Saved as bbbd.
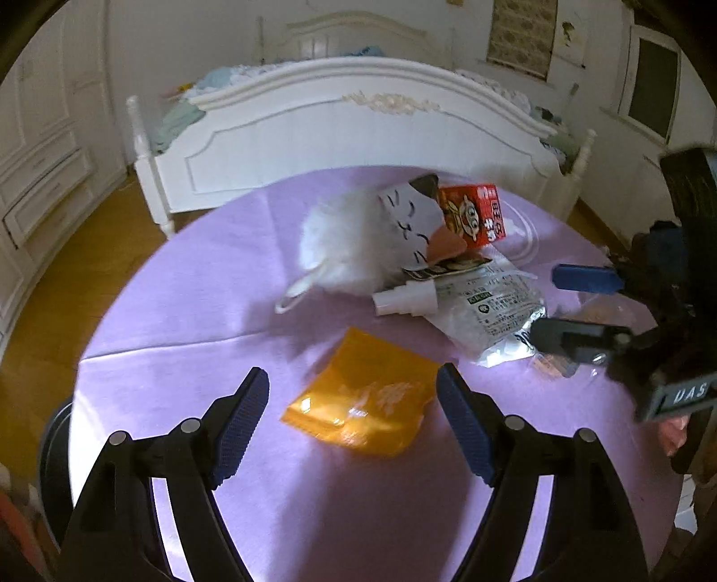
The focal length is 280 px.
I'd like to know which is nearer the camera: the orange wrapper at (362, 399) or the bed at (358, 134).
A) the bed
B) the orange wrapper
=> B
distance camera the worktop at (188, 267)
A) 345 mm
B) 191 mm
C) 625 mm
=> B
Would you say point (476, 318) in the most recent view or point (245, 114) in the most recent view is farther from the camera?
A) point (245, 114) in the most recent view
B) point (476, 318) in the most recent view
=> A
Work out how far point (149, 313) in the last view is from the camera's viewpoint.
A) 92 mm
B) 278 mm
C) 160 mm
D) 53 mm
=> C
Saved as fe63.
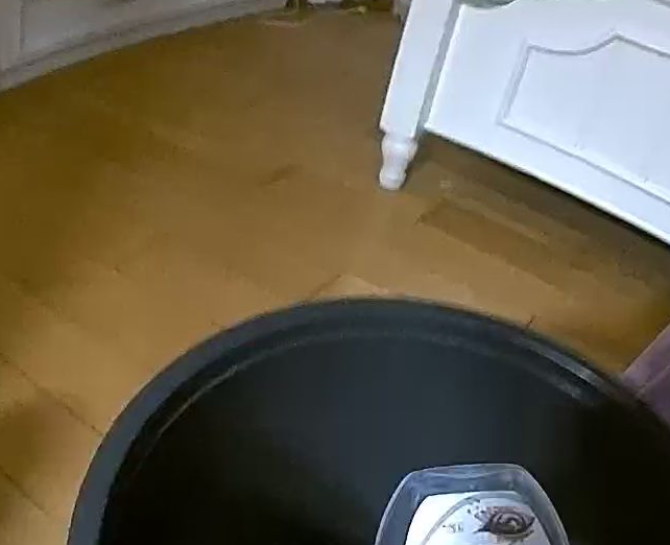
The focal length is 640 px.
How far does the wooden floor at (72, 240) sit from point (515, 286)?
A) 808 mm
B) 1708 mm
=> A
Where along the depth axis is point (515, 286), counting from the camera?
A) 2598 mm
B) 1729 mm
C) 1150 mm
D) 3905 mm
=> C
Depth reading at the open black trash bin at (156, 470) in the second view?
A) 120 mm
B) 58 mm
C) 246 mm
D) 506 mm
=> C
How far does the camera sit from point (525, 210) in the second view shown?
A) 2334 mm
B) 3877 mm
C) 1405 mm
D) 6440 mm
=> C
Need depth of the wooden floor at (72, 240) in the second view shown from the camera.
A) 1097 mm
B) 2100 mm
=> A
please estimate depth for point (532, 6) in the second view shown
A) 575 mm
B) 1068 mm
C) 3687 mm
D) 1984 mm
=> B
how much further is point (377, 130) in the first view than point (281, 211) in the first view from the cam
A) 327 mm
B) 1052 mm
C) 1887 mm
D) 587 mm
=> D
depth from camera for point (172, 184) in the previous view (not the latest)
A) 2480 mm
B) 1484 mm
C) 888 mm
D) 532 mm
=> C
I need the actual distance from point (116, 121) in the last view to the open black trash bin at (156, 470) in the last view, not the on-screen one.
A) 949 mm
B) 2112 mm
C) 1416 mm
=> C
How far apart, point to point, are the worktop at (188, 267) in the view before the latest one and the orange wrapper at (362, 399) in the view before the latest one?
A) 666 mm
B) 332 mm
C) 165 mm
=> C
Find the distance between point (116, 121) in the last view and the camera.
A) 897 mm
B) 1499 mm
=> B
